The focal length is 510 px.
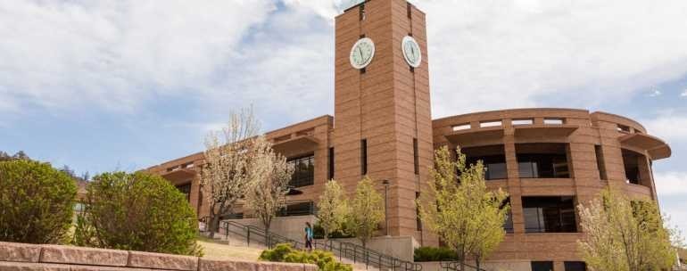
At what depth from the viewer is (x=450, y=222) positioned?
939 inches

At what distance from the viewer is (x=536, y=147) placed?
3838 centimetres

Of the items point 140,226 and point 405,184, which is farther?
point 405,184

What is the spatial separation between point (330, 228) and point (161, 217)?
20068mm

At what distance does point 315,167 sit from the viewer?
40.9 m

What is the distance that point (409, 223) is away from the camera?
33.8 meters

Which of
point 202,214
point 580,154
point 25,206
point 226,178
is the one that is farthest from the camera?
point 202,214

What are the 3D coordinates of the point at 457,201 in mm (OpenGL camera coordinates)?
(5360, -3090, -23922)

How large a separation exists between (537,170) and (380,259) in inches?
674

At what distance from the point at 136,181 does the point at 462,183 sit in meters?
16.3

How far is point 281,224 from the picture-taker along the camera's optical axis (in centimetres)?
3566

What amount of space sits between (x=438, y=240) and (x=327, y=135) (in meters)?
11.9

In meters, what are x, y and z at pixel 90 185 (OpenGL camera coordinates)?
(-6.31, -1.26, -12.66)

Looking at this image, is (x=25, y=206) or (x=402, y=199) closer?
(x=25, y=206)

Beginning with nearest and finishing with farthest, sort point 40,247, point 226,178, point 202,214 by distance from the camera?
point 40,247 → point 226,178 → point 202,214

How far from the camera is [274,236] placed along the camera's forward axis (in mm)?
32781

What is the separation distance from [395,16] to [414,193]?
44.9ft

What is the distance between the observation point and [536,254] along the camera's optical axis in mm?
33344

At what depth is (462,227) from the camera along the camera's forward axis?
77.6 ft

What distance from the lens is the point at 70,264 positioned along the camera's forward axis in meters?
8.22

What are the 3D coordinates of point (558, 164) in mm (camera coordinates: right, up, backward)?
(16907, -2285, -40000)

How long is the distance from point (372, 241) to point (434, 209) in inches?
327

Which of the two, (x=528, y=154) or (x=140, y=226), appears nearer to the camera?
(x=140, y=226)
